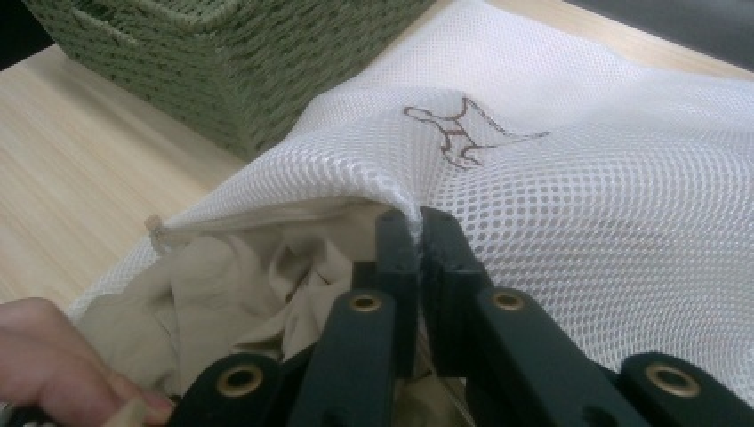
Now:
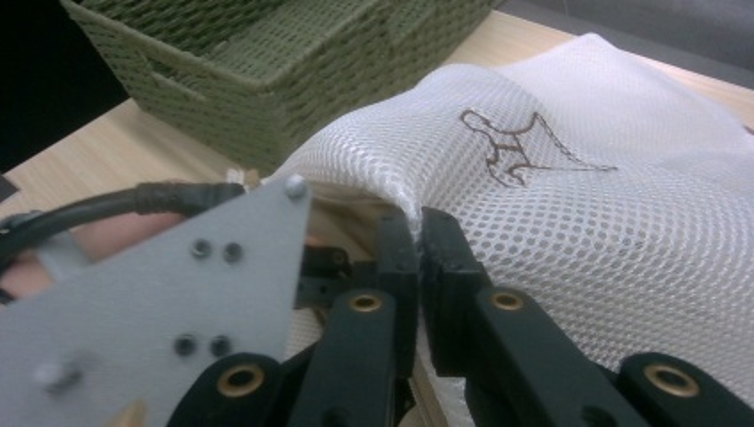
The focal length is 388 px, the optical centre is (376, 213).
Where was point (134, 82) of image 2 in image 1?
[54, 22]
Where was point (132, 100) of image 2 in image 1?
[57, 46]
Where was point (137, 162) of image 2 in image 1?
[64, 119]
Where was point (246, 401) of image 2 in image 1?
on the gripper
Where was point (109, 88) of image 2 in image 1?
[36, 33]
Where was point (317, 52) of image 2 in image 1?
out of view
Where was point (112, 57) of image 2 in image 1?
out of view
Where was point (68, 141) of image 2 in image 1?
out of view
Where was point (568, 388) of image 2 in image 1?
on the gripper
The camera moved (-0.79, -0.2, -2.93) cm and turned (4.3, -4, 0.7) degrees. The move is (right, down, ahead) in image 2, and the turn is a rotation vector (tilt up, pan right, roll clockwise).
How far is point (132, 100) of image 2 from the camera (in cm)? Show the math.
In image 1: (57, 46)
Lens distortion: small
Without the rotation = (57, 46) rotated by (-4.3, 4, -0.7) degrees = (106, 90)
Disparity in x = 106 - 132 = -26 px
Pixels from centre = 106 - 376 = -270 px
Depth = (focal length * move right - pixels from centre * move ahead) / disparity = (388 * (-0.79) - (-270) * (-2.93)) / (-26) = (-306.52 - 791.1) / (-26) = -1097.62 / (-26) = 42.2 cm
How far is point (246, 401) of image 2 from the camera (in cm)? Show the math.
In image 1: it moves with the camera, so can't triangulate
Depth by eye ~ 5.3 cm
